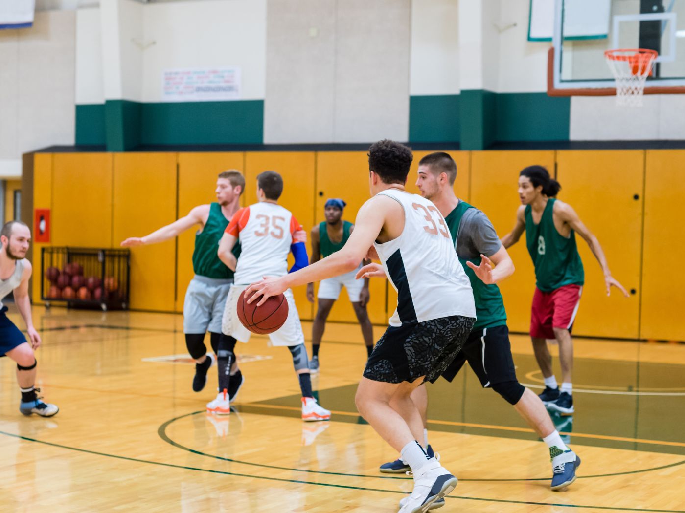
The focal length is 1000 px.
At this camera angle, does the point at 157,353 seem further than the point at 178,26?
No

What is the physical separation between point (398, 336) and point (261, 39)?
11657 mm

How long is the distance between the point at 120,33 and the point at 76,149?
2048mm

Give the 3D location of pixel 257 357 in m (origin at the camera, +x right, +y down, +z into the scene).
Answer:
(-0.87, 1.03, 10.17)

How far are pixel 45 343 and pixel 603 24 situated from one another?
6785mm

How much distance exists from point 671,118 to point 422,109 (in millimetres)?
3400

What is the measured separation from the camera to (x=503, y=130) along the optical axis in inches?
547

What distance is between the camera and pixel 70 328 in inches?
493

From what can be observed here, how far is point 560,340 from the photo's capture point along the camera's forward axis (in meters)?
7.14

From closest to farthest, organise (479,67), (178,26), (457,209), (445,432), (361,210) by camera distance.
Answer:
(361,210) → (457,209) → (445,432) → (479,67) → (178,26)

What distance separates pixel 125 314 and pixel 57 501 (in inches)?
412

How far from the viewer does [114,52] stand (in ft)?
51.1

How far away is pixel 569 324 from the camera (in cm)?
711

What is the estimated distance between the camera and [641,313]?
41.5 feet

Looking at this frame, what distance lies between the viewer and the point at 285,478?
16.6 feet

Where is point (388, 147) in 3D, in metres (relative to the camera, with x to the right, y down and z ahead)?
(0.20, -0.48, 4.39)

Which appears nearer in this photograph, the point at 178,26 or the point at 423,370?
the point at 423,370

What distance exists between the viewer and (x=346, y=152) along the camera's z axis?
13.9 meters

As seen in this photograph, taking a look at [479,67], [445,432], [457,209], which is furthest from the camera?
[479,67]

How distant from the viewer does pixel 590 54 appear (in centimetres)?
1015

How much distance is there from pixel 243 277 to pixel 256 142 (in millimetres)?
8968

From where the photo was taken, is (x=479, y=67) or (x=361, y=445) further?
(x=479, y=67)

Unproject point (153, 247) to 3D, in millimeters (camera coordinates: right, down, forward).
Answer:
(-2880, -131, 15234)
